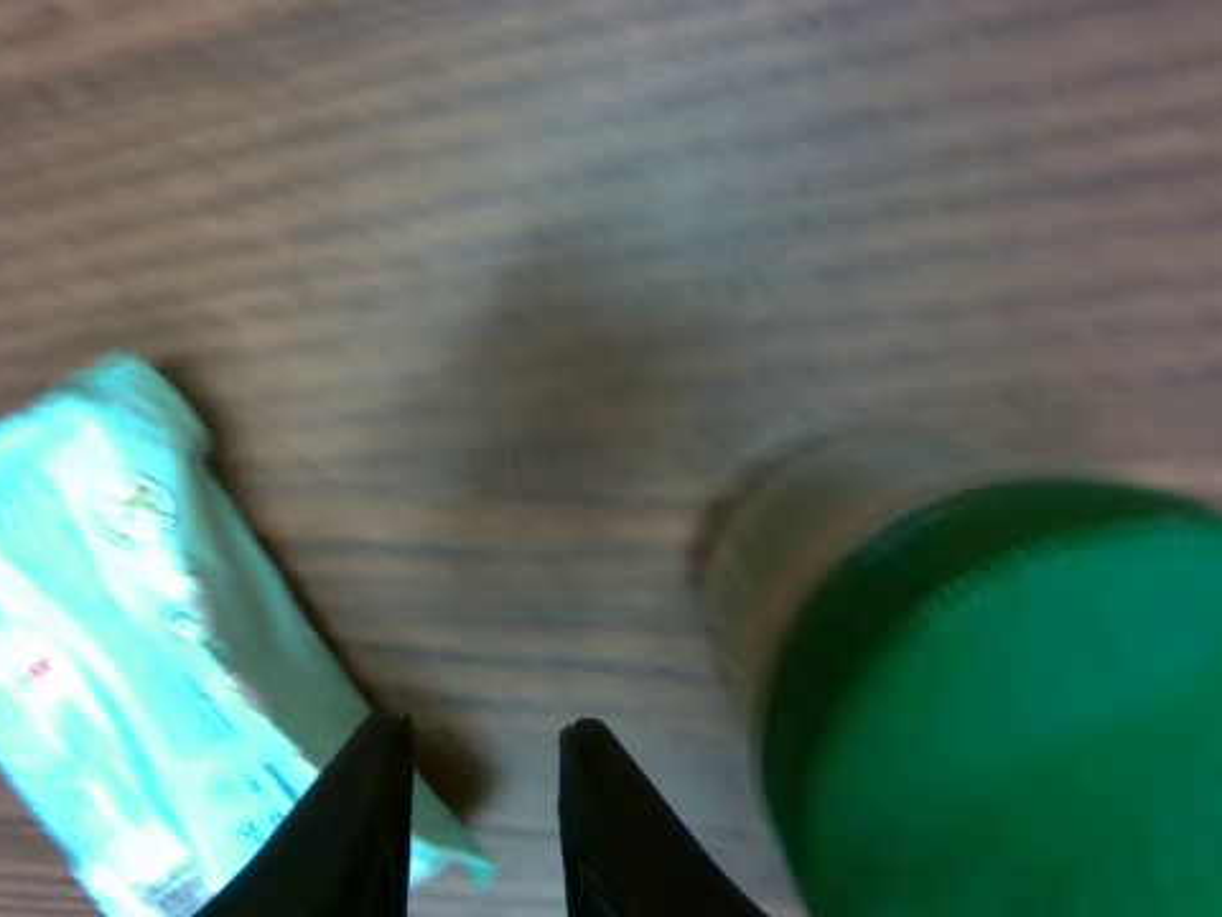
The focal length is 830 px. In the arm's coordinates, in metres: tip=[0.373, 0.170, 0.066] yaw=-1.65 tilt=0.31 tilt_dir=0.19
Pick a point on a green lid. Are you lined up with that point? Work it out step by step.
Green lid: pixel (1042, 711)
Going straight down, the gripper lands at: (526, 579)
Offset right in the picture: about 0.052 m
Offset up in the picture: about 0.014 m (as if seen from straight overhead; perspective puts the point's pixel below the landing spot)
Picture right, in the arm's axes = (cos(yaw), sin(yaw)) = (cos(-1.65), sin(-1.65)) = (-0.079, -0.997)
Picture up, in the arm's axes = (-sin(yaw), cos(yaw)) = (0.997, -0.079)
Move = offset right * picture right + offset up * picture up = 0.052 * (-0.079, -0.997) + 0.014 * (0.997, -0.079) = (0.010, -0.053) m
Goal = tip + move = (0.373, 0.170) + (0.010, -0.053) = (0.383, 0.117) m
Length of the move = sqrt(0.010^2 + (-0.053)^2) = 0.054 m
Lined up (within 0.02 m)? 0.054 >= 0.02, so no
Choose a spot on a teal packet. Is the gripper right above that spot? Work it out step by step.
Teal packet: pixel (62, 569)
Going straight down, the gripper lands at: (526, 579)
Offset right in the picture: about -0.085 m
Offset up in the picture: about 0.005 m
Picture right, in the arm's axes = (cos(yaw), sin(yaw)) = (cos(-1.65), sin(-1.65)) = (-0.079, -0.997)
Picture up, in the arm's axes = (-sin(yaw), cos(yaw)) = (0.997, -0.079)
Move = offset right * picture right + offset up * picture up = -0.085 * (-0.079, -0.997) + 0.005 * (0.997, -0.079) = (0.012, 0.084) m
Goal = tip + move = (0.373, 0.170) + (0.012, 0.084) = (0.385, 0.254) m
Length of the move = sqrt(0.012^2 + 0.084^2) = 0.085 m
Lined up (within 0.02 m)? 0.085 >= 0.02, so no
